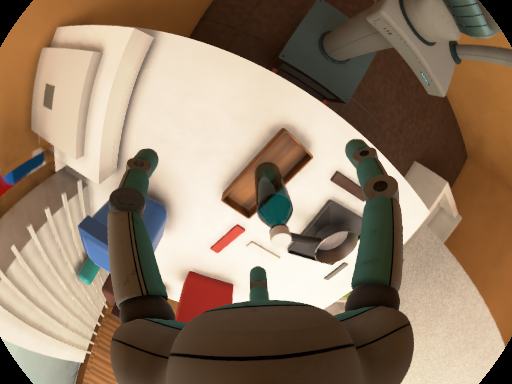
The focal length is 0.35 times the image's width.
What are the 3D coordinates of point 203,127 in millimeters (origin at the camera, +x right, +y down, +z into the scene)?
(-115, -142, 360)

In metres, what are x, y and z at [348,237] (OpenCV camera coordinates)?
(0.307, 0.151, 0.521)

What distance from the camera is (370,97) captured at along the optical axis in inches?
41.19

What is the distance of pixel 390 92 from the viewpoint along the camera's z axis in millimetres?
1005

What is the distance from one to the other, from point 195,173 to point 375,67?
4.948 feet

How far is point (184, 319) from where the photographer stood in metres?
0.433

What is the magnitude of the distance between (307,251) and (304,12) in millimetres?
1464

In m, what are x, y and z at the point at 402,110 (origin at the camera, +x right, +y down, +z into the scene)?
(1.296, -0.721, 1.070)

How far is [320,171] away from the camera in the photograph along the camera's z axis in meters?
0.421

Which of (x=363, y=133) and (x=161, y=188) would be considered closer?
(x=161, y=188)

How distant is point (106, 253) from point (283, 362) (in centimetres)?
40.3

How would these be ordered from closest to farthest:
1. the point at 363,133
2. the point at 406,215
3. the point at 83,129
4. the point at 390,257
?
the point at 390,257 < the point at 83,129 < the point at 406,215 < the point at 363,133

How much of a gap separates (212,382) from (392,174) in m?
0.599

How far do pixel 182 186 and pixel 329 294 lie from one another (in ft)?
2.816

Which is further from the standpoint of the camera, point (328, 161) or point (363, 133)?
point (363, 133)

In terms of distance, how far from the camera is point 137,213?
0.076 m

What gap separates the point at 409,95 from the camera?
3.254ft

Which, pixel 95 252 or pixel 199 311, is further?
pixel 199 311

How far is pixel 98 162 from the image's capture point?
29.0 cm

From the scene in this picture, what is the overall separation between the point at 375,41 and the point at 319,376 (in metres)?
0.750

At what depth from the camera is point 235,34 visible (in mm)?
839

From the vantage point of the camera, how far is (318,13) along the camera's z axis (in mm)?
558

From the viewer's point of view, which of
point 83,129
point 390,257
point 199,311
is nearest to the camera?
point 390,257
